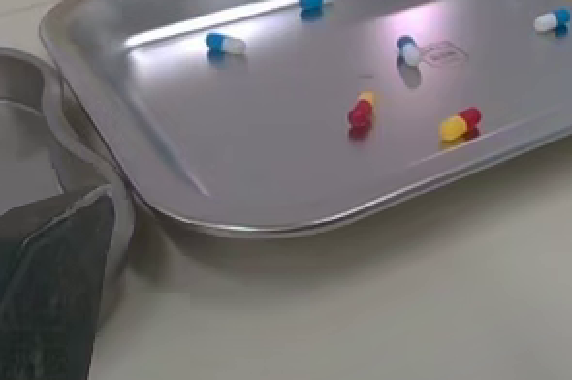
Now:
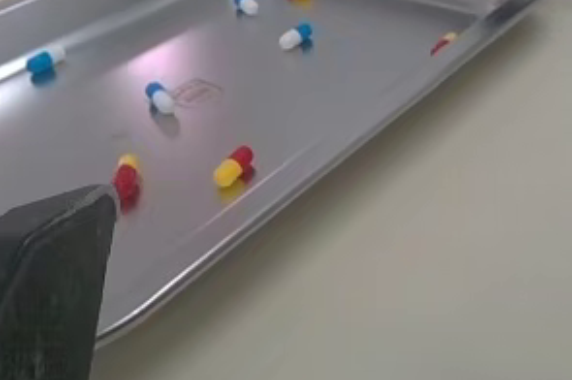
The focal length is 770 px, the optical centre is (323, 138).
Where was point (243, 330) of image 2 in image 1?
[431, 263]
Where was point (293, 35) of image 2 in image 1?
[550, 19]
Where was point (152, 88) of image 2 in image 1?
[403, 41]
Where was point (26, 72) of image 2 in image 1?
[297, 7]
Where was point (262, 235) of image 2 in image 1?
[471, 189]
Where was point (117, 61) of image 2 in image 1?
[378, 11]
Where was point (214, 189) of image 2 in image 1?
[437, 138]
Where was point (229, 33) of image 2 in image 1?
[489, 6]
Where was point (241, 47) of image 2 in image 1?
[496, 21]
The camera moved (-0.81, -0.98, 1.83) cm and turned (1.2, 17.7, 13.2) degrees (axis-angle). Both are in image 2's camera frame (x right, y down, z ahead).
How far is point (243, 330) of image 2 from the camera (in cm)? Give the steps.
Same point in image 1: (431, 263)
Lens distortion: small
Corrected for the turn = (431, 263) rotated by (-1.2, -17.7, -13.2) degrees = (221, 279)
Shift in y = 279 − 330 = -51 px
Pixels from centre = 279 − 138 = 141 px
Depth = (focal length × move down − pixels from centre × move ahead) / shift = (770 × (-0.98) − 141 × 1.83) / (-51) = (-754.6 − 258.03) / (-51) = -1012.63 / (-51) = 19.9 cm
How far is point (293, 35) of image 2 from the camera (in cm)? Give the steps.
Same point in image 1: (550, 19)
Lens distortion: small
Corrected for the turn = (550, 19) rotated by (-1.2, -17.7, -13.2) degrees = (278, 19)
Shift in y = 19 − 35 = -16 px
Pixels from centre = 19 − 138 = -119 px
Depth = (focal length × move down − pixels from centre × move ahead) / shift = (770 × (-0.98) − (-119) × 1.83) / (-16) = (-754.6 − (-217.77)) / (-16) = -536.83 / (-16) = 33.6 cm
